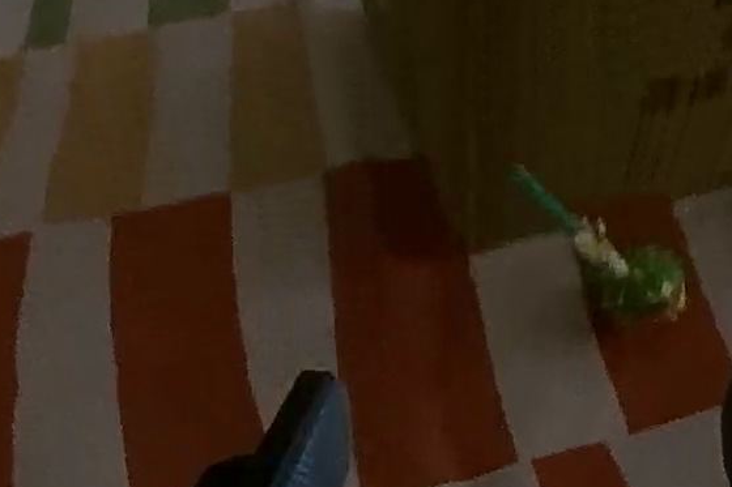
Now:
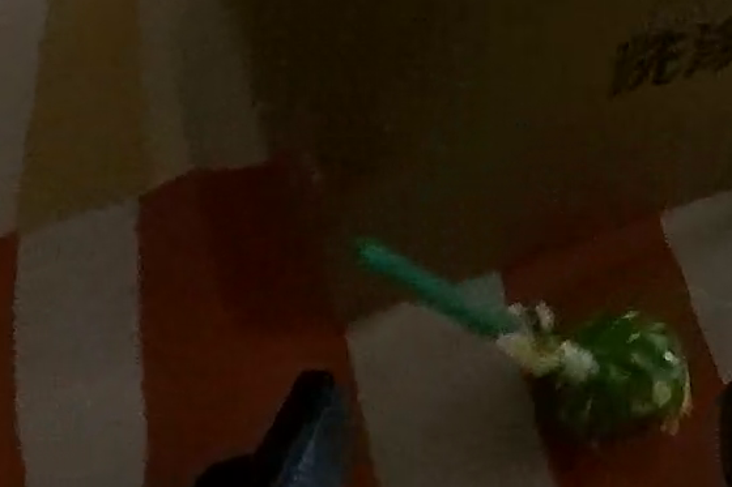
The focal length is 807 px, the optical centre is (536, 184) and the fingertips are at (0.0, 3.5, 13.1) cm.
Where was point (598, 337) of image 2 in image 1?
[630, 253]
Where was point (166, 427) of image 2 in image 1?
[348, 317]
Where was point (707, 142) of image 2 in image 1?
[703, 149]
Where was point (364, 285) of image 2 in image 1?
[480, 232]
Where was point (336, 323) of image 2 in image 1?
[463, 254]
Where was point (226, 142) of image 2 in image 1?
[382, 141]
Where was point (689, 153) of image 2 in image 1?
[690, 156]
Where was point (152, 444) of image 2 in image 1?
[337, 332]
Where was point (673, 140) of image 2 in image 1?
[679, 146]
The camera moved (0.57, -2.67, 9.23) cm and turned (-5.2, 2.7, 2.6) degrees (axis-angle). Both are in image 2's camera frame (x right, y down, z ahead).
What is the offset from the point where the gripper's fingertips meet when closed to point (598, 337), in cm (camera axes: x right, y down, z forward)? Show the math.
Same point in image 1: (630, 253)
Lens distortion: small
Corrected for the turn = (630, 253) rotated by (5.2, -2.7, -2.6) degrees = (593, 176)
Shift in y = 176 - 337 = -161 px
Pixels from centre = 176 - 184 = -8 px
Depth = (focal length × move down - pixels from centre × move ahead) / shift = (807 × (-2.67) - (-8) × 9.23) / (-161) = (-2154.69 - (-73.84)) / (-161) = -2080.85 / (-161) = 12.9 cm
Right of the camera = (x - centre x) × depth / focal length = (598 - 536) × 12.9 / 807 = 1.0 cm
Down from the camera = (y - centre y) × depth / focal length = (337 - 184) × 12.9 / 807 = 2.4 cm
From the fingertips = (right, down, depth) - fingertips = (1.0, 2.4, 12.9) - (0.0, 3.5, 13.1) = (1.0, -1.1, -0.2) cm
Between the fingers? yes
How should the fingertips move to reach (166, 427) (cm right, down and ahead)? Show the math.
Same point in image 1: (348, 317)
Lens distortion: too large to triangulate
Estimated depth ≈ 13.7 cm
Right of the camera ≈ -7.0 cm
Down from the camera ≈ 4.6 cm
From the fingertips = (right, down, depth) - fingertips = (-7.0, 4.6, 13.7) - (0.0, 3.5, 13.1) = (-7.0, 1.1, 0.6) cm
Between the fingers? no
